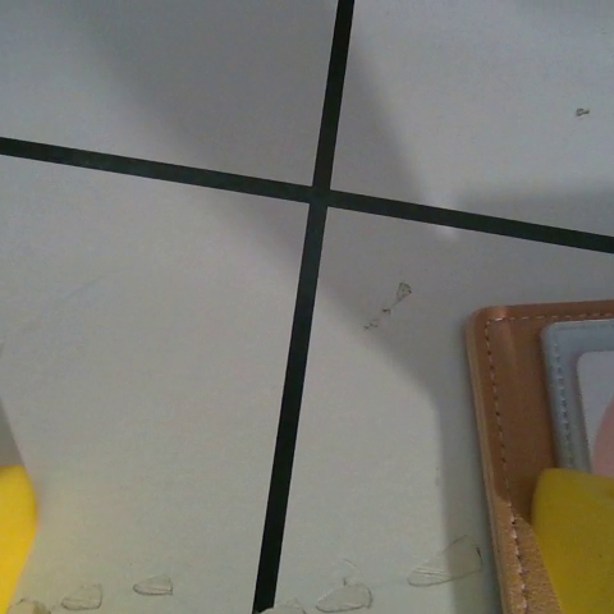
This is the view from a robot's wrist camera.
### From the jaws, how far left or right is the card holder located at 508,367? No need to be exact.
right: 2 inches

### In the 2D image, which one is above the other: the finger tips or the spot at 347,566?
the finger tips

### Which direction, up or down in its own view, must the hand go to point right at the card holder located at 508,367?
up

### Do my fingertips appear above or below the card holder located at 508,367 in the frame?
below

